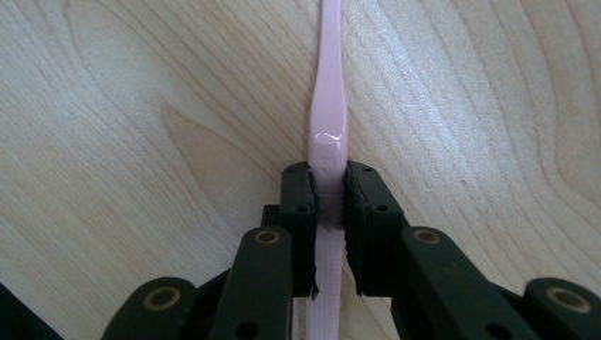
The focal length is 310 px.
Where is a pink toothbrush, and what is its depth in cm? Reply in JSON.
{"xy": [329, 106], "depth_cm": 10.1}
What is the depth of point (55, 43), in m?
0.099
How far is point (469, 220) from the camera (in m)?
0.115
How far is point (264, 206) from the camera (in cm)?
10.9
